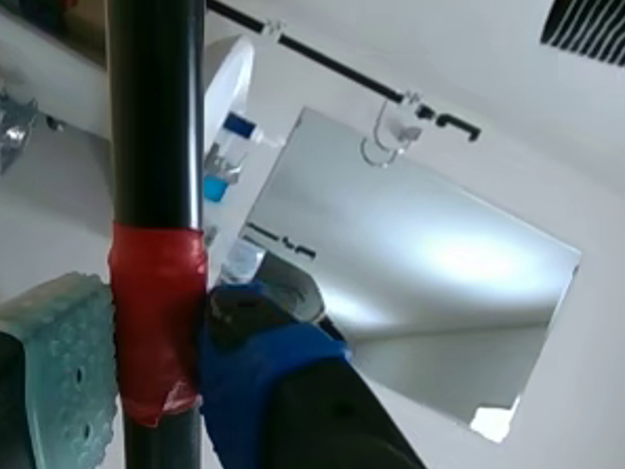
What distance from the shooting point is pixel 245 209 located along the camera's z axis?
229.5 centimetres

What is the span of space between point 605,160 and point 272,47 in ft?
3.192

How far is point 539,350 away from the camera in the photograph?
239.9 centimetres

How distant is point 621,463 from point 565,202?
75.7 cm

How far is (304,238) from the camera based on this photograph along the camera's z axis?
7.784 ft

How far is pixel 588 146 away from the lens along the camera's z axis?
231.5 cm

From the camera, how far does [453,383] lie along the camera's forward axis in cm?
236.8

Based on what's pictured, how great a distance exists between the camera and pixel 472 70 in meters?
2.234

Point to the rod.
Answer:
(156, 38)

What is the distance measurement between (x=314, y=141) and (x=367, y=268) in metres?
0.392

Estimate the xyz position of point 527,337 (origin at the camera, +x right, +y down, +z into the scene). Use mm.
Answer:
(610, 298, 2410)

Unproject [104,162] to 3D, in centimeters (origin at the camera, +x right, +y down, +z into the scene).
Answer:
(-57.3, -19.6, 223.8)

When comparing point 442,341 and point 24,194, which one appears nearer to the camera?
point 24,194

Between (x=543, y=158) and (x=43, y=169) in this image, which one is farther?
(x=543, y=158)

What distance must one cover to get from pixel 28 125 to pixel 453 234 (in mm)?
1214

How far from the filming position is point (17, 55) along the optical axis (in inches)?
79.19

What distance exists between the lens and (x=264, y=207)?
2360mm
